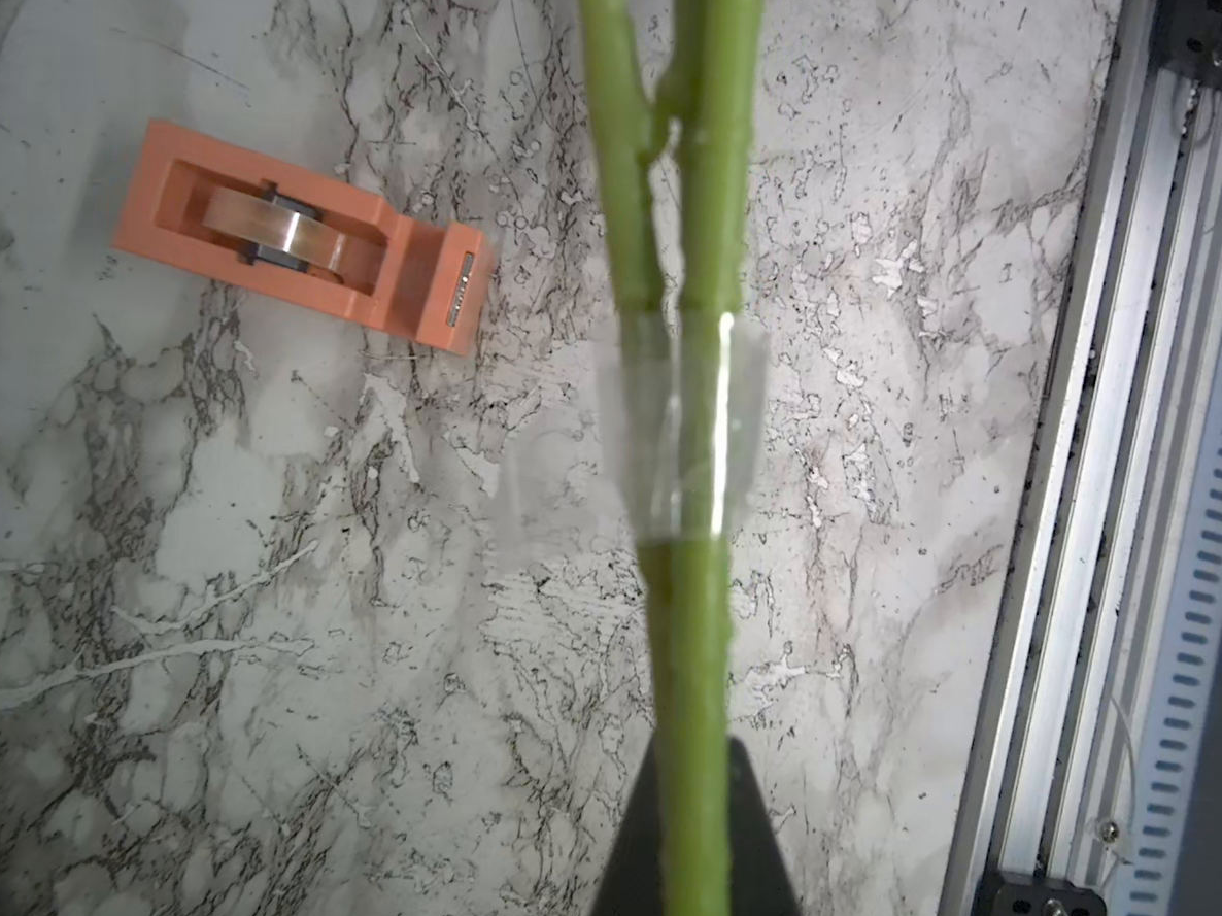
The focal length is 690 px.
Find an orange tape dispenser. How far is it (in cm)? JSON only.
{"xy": [231, 215], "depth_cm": 22.5}
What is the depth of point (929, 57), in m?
0.345
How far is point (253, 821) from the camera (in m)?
0.282
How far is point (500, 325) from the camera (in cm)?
30.2
